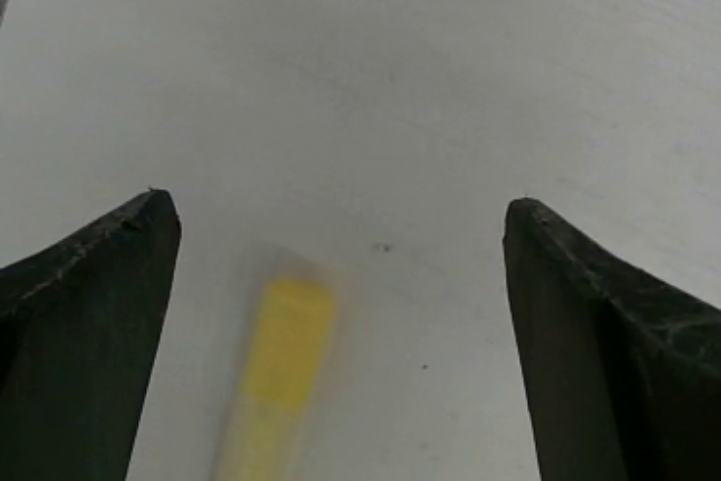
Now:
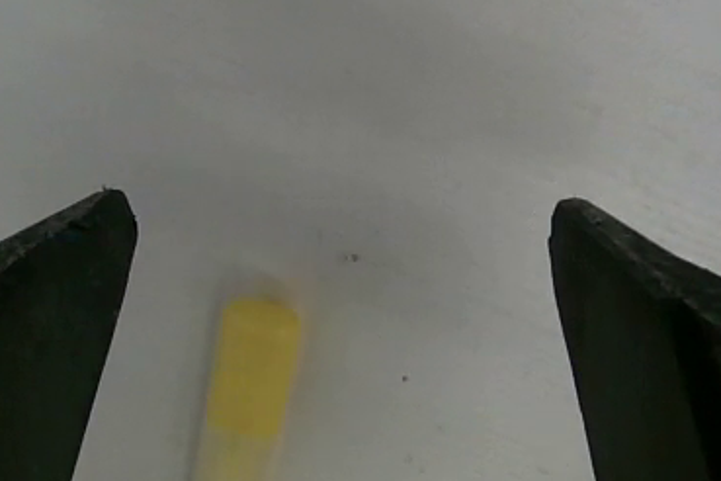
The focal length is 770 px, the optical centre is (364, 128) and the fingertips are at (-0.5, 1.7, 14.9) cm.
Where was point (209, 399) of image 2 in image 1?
[244, 367]
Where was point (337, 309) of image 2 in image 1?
[367, 295]
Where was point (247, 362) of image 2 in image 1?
[282, 333]
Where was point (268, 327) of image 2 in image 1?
[304, 303]
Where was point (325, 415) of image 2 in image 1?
[349, 395]
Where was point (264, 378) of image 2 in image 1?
[296, 349]
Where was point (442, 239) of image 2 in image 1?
[467, 236]
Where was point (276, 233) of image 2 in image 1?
[316, 221]
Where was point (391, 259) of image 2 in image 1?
[420, 251]
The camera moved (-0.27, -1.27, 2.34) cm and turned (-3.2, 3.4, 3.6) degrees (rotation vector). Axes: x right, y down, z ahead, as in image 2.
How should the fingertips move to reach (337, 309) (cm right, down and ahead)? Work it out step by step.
Same point in image 1: (367, 295)
Lens distortion: small
With the camera's turn undone = (367, 295) rotated by (3.2, -3.4, -3.6) degrees = (331, 252)
Shift in y = 252 - 309 = -57 px
Pixels from centre = 252 - 128 = 124 px
Depth = (focal length * move down - pixels from centre * move ahead) / shift = (770 * (-1.27) - 124 * 2.34) / (-57) = (-977.9 - 290.16) / (-57) = -1268.06 / (-57) = 22.2 cm
Right of the camera = (x - centre x) * depth / focal length = (337 - 364) * 22.2 / 770 = -0.8 cm
Down from the camera = (y - centre y) * depth / focal length = (309 - 128) * 22.2 / 770 = 5.2 cm
Offset = (right, down, depth) - fingertips = (-0.8, 5.2, 22.2) - (-0.5, 1.7, 14.9) = (-0.3, 3.5, 7.3) cm
Would the fingertips close on that exact spot? no
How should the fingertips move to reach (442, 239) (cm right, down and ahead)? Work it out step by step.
Same point in image 1: (467, 236)
Lens distortion: small
With the camera's turn undone = (467, 236) rotated by (3.2, -3.4, -3.6) degrees = (425, 187)
Shift in y = 187 - 239 = -52 px
Pixels from centre = 187 - 128 = 59 px
Depth = (focal length * move down - pixels from centre * move ahead) / shift = (770 * (-1.27) - 59 * 2.34) / (-52) = (-977.9 - 138.06) / (-52) = -1115.96 / (-52) = 21.5 cm
Right of the camera = (x - centre x) * depth / focal length = (442 - 364) * 21.5 / 770 = 2.2 cm
Down from the camera = (y - centre y) * depth / focal length = (239 - 128) * 21.5 / 770 = 3.1 cm
Offset = (right, down, depth) - fingertips = (2.2, 3.1, 21.5) - (-0.5, 1.7, 14.9) = (2.7, 1.4, 6.6) cm
Would the fingertips close on that exact spot? no
